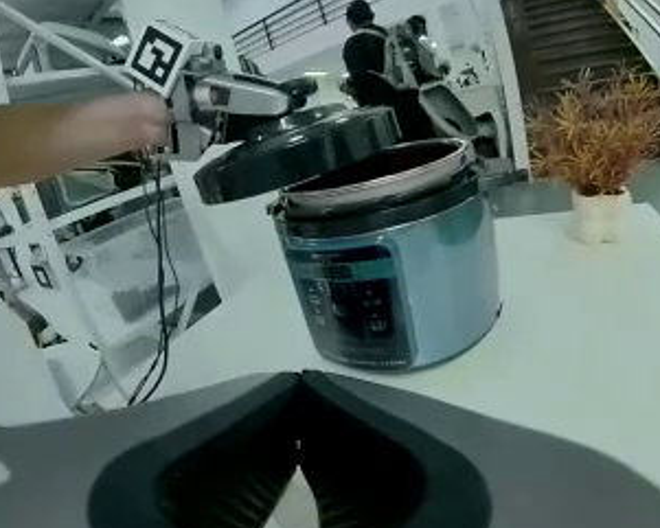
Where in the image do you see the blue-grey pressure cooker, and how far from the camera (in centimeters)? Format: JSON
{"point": [391, 268], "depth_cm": 28}

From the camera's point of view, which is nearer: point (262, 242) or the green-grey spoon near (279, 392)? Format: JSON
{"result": null}

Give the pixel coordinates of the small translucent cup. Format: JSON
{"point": null}

